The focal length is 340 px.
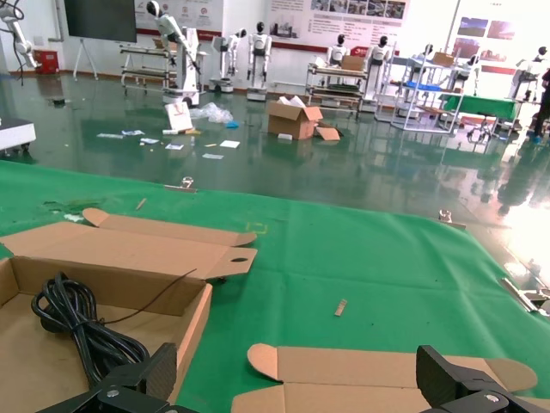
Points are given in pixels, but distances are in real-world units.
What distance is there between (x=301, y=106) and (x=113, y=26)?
441.4cm

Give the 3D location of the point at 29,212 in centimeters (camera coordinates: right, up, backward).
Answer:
(-43.8, -0.7, -59.0)

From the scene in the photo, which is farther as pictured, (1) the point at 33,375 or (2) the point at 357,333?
(2) the point at 357,333

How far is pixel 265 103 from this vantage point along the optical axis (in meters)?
6.499

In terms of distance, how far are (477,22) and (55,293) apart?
21.928 ft

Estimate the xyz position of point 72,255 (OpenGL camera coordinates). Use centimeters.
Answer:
(-25.3, -5.7, -41.4)

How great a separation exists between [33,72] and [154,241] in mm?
7947

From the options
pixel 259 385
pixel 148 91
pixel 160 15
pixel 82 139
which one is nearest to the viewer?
pixel 259 385

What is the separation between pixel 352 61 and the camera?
607.0 cm

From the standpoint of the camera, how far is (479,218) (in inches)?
109.09

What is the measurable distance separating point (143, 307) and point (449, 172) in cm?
403.4

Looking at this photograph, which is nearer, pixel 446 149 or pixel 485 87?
pixel 446 149

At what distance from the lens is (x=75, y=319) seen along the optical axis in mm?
326

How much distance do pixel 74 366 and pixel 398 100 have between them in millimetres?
6445

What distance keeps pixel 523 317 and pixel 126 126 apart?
14.506 ft

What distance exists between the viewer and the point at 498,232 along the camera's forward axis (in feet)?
8.357

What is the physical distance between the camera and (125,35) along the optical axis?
6.208 meters

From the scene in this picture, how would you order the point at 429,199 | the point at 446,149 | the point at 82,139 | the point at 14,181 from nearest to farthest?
the point at 14,181 < the point at 429,199 < the point at 82,139 < the point at 446,149

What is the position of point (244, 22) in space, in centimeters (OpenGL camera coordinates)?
(-59.1, 339.9, -611.7)

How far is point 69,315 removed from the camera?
33.1cm

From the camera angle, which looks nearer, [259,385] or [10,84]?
[259,385]

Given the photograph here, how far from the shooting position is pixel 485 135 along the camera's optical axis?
5.635 meters

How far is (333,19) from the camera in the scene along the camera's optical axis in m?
5.930
